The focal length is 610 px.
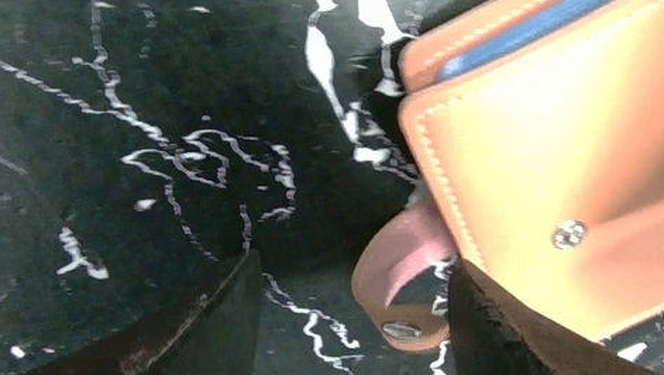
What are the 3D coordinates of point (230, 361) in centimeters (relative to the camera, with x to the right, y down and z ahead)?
(-1.9, 3.2, 11.4)

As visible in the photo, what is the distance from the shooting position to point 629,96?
125 millimetres

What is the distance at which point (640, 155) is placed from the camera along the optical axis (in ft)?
0.444

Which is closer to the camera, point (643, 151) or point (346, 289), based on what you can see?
point (643, 151)

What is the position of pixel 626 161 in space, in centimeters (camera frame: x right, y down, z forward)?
(6.7, -0.6, 13.5)

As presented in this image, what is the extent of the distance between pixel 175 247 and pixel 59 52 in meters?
0.050

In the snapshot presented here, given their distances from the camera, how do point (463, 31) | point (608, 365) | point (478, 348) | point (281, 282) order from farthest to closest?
point (281, 282)
point (463, 31)
point (478, 348)
point (608, 365)

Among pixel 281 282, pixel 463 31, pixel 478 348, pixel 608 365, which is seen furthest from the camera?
pixel 281 282

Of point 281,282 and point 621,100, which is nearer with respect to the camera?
point 621,100

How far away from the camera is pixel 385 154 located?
143 millimetres

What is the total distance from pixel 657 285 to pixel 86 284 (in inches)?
5.76

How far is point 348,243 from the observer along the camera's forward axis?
155mm

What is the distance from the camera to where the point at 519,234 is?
14.0 centimetres

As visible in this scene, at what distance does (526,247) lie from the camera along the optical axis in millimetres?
143

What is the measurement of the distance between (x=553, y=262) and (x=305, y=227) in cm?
6.2

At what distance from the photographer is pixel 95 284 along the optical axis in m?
0.141

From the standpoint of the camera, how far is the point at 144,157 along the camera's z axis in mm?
128

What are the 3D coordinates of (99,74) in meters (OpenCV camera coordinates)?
(-0.043, -0.021, 0.116)

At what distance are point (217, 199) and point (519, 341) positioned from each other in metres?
0.075

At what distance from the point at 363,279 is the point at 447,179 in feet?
0.131

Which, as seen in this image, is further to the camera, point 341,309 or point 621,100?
point 341,309

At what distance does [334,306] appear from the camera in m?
0.166

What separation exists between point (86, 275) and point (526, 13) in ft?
0.366
